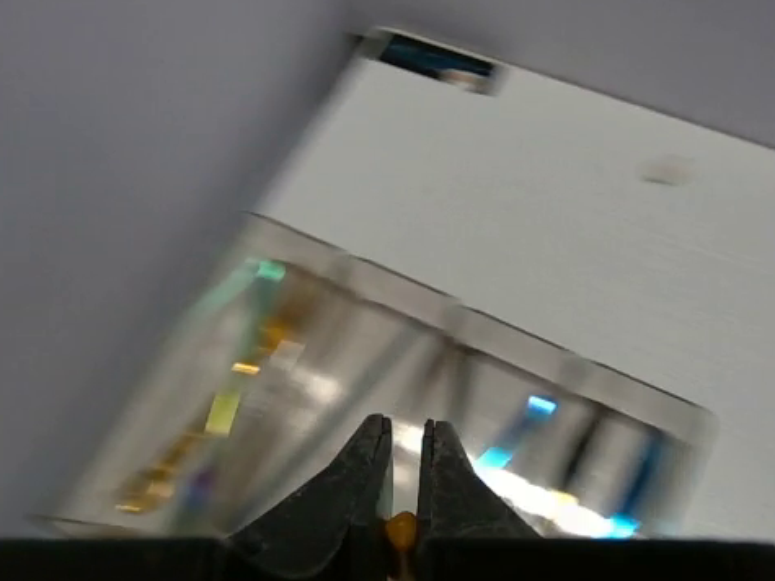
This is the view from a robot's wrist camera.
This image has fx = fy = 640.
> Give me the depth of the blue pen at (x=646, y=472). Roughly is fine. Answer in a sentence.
It's roughly 0.40 meters from the lens.
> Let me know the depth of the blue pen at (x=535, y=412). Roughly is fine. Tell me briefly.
Maybe 0.42 meters.
